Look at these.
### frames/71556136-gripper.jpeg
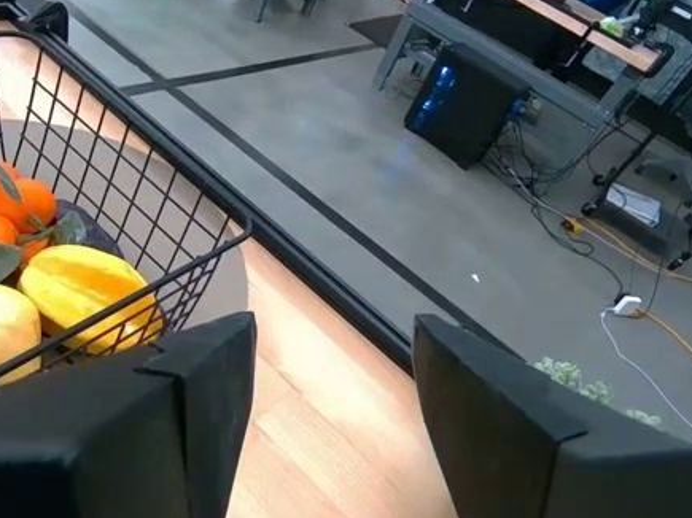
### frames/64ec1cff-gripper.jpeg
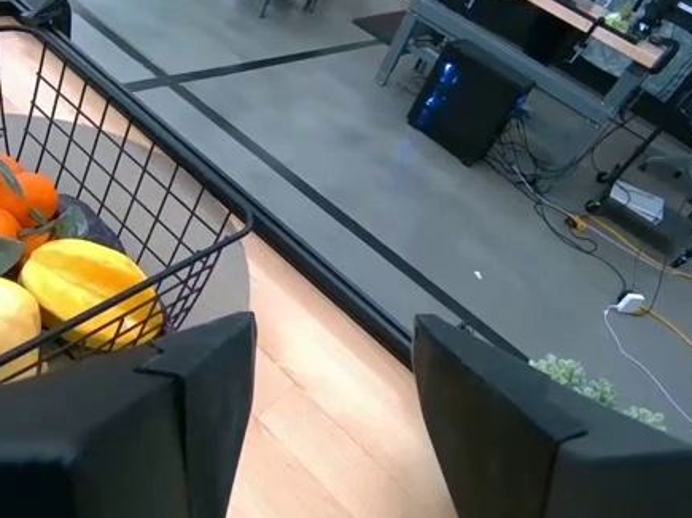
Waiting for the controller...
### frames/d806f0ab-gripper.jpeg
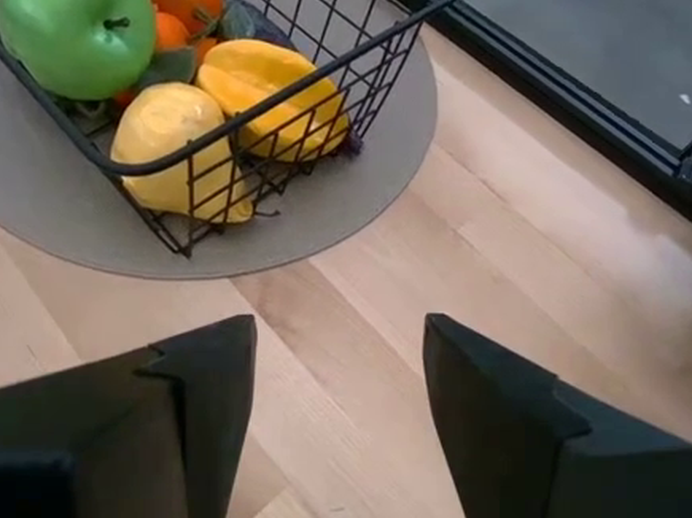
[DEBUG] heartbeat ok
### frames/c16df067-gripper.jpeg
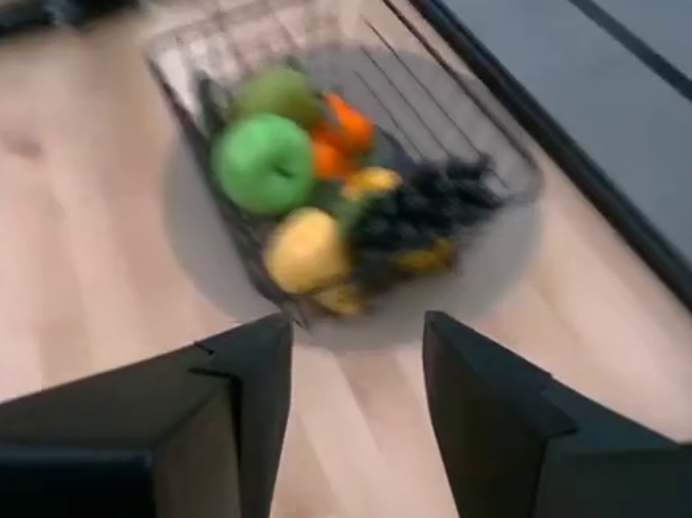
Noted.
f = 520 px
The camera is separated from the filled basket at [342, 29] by 61 cm.
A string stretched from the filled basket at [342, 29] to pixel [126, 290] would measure 39 cm.
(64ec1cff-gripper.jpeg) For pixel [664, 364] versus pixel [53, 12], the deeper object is pixel [664, 364].
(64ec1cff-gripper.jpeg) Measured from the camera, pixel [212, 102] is 211 cm away.
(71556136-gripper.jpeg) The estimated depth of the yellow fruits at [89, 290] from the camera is 33 cm.
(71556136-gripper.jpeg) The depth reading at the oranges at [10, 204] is 34 cm.
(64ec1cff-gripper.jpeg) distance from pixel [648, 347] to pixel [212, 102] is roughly 200 cm
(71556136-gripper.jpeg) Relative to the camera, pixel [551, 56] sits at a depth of 248 cm.
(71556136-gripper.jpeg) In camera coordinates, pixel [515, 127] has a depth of 293 cm.
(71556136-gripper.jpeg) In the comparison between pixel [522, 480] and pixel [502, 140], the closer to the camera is pixel [522, 480].
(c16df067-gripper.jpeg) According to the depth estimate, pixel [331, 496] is 39 cm from the camera.
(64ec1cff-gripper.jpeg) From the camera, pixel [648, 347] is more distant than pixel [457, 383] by 204 cm.
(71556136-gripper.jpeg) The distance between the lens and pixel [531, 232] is 244 cm.
